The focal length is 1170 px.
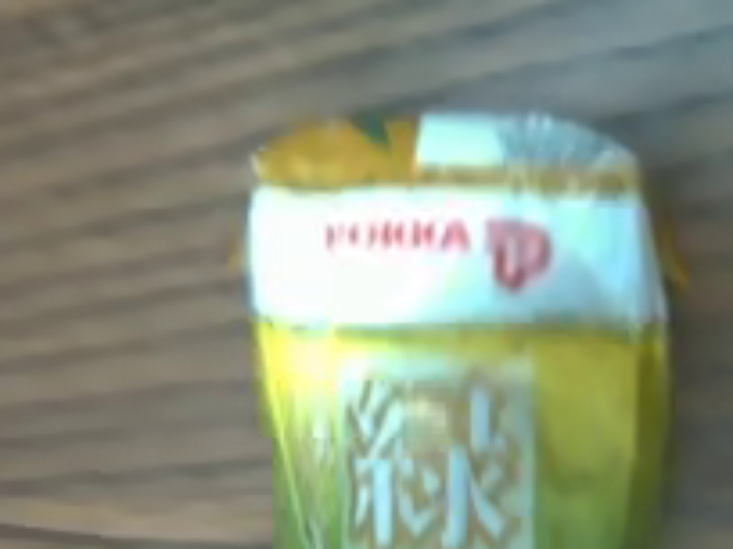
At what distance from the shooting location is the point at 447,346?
0.140 m

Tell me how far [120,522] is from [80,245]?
5.0 cm

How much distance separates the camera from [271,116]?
0.198m

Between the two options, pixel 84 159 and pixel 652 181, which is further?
pixel 84 159

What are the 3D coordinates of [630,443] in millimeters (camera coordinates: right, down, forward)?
(34, 21, 146)

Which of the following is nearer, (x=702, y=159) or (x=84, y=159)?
(x=702, y=159)

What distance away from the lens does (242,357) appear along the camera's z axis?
0.665ft

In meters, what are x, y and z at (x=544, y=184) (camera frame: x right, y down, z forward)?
(0.022, -0.011, 0.142)

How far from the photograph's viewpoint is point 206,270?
20.3cm

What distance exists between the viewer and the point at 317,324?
0.145m

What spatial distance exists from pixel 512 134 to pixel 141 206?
8.3cm

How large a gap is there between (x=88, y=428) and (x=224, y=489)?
0.092 ft

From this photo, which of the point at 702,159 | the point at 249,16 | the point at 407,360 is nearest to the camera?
the point at 407,360

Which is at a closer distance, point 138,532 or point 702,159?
point 702,159

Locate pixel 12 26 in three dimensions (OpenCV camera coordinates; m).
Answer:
(-0.063, -0.044, 0.211)

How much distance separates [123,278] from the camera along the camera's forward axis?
0.208 meters

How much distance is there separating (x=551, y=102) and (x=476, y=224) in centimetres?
5.1

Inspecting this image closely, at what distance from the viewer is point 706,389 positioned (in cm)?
18.0

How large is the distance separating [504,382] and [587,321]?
13 mm

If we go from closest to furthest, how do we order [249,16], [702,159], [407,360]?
[407,360] < [702,159] < [249,16]

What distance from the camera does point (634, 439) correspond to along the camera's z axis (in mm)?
147

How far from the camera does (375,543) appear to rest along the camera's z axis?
0.144 metres

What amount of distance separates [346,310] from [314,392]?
12 mm
